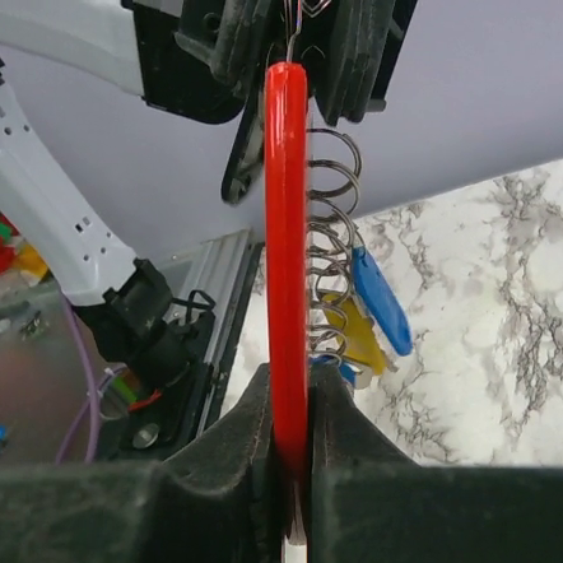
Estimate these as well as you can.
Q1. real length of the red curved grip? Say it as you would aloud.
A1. Three inches.

